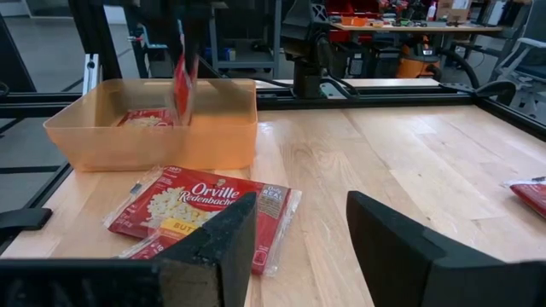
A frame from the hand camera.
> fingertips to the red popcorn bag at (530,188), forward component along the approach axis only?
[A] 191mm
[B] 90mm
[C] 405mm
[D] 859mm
[A]
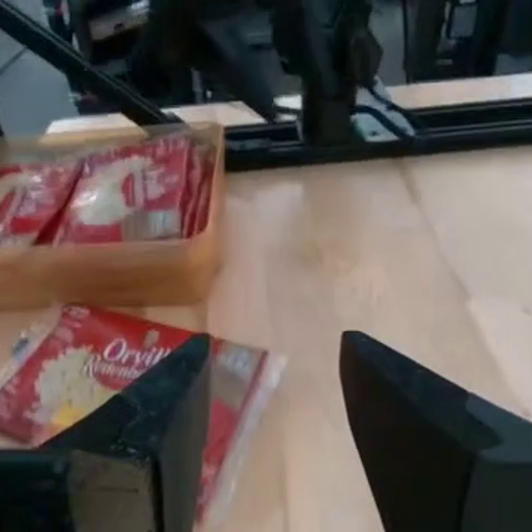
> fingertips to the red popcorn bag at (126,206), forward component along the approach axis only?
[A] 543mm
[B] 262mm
[B]
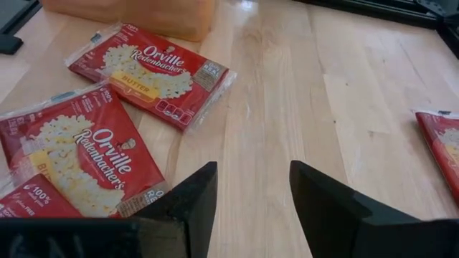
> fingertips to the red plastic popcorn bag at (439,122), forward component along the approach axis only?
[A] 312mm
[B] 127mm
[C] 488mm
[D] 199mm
[D]
